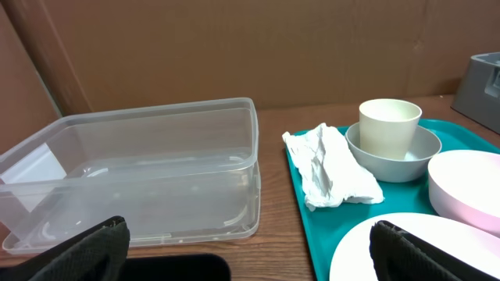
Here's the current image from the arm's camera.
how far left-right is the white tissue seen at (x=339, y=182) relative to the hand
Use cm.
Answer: 10.2 centimetres to the right, roughly.
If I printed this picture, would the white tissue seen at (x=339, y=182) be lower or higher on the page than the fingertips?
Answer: The white tissue seen at (x=339, y=182) is higher in the picture.
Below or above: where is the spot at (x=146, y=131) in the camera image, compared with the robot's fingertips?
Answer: The spot at (x=146, y=131) appears above the robot's fingertips in the camera image.
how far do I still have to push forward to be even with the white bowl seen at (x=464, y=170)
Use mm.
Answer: Roughly 189 millimetres.
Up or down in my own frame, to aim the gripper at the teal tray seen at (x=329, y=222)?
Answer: In the end effector's frame, pointing straight at the teal tray seen at (x=329, y=222) requires the gripper to move down.
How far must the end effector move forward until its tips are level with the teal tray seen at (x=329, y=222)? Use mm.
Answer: Around 155 millimetres forward.
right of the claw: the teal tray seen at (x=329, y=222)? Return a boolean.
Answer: true
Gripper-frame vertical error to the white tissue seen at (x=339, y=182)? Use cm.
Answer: Shift 9.9 centimetres down.
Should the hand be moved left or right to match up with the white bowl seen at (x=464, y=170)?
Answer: It's right for the white bowl seen at (x=464, y=170).
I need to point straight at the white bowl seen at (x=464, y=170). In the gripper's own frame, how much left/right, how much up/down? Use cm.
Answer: Move 26.0 centimetres to the right and 9.4 centimetres down.
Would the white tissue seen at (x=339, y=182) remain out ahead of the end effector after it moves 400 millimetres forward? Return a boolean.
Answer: false
